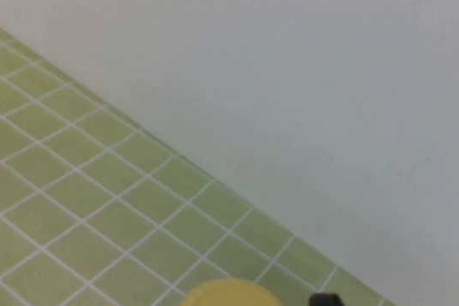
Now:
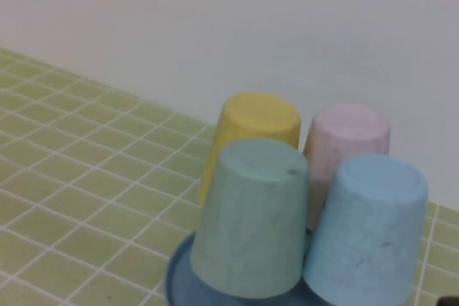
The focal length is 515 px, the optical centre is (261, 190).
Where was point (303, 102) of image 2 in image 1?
[328, 205]
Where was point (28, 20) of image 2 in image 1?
[11, 10]
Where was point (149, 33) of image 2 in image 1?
[150, 69]
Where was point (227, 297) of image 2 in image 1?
out of view
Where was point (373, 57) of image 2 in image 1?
[430, 189]
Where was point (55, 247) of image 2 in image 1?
out of view
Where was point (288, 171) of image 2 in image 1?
out of view
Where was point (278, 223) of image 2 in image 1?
out of view
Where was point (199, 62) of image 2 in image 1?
[207, 121]
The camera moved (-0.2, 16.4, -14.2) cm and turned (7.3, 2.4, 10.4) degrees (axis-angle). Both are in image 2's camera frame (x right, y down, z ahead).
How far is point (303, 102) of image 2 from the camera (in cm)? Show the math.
Match in image 1: (328, 205)
Lens distortion: small
With the camera's turn undone = (328, 205) rotated by (-7.3, -2.4, -10.4) degrees = (314, 260)
Parallax in y = 260 − 102 = 158 px
Pixels from centre = 260 − 190 = 70 px
Depth = (focal length × move down − pixels from centre × move ahead) ÷ parallax = (515 × 16.4 − 70 × (-14.2)) ÷ 158 = (8446 − (-994)) ÷ 158 = 9440 ÷ 158 = 59.7 cm
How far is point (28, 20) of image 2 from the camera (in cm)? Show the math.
Match in image 1: (11, 10)
Lens distortion: small
With the camera's turn undone = (11, 10) rotated by (-7.3, -2.4, -10.4) degrees = (-31, 126)
Parallax in y = 126 − 20 = 106 px
Pixels from centre = 126 − 190 = -64 px
Depth = (focal length × move down − pixels from centre × move ahead) ÷ parallax = (515 × 16.4 − (-64) × (-14.2)) ÷ 106 = (8446 − 908.8) ÷ 106 = 7537.2 ÷ 106 = 71.1 cm
